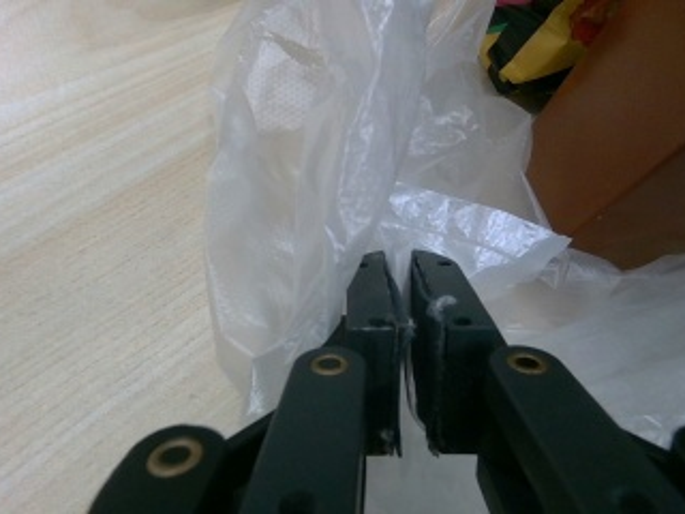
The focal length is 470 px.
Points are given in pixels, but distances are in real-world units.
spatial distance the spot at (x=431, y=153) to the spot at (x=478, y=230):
38 mm.
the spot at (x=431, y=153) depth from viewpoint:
157 mm.
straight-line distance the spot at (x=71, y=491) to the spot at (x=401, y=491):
75 mm.
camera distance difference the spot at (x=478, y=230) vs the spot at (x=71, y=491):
25 mm.
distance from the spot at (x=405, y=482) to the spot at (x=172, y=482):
59 mm.
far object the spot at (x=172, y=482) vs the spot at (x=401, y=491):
The spot at (x=401, y=491).
